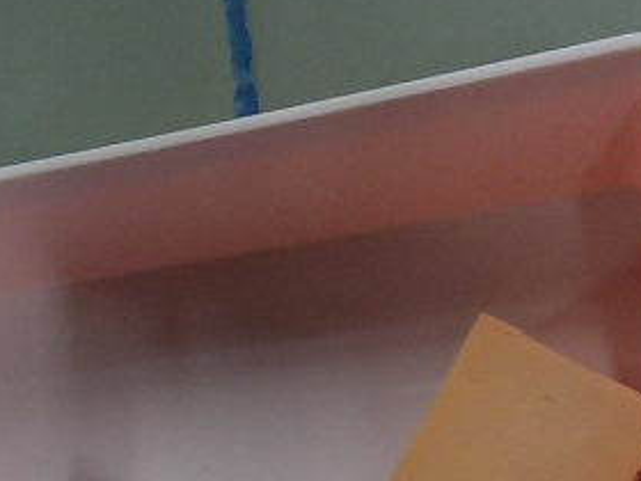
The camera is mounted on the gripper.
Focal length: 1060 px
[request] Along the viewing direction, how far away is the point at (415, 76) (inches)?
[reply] Roughly 16.1 in.
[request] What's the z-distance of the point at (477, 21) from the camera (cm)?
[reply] Roughly 40.6 cm from the viewpoint.
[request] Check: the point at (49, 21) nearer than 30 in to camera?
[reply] Yes.
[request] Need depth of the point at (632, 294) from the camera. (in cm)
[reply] Estimated at 36.1 cm.
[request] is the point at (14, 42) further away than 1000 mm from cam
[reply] No.
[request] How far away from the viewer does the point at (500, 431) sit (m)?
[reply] 0.306 m, roughly.
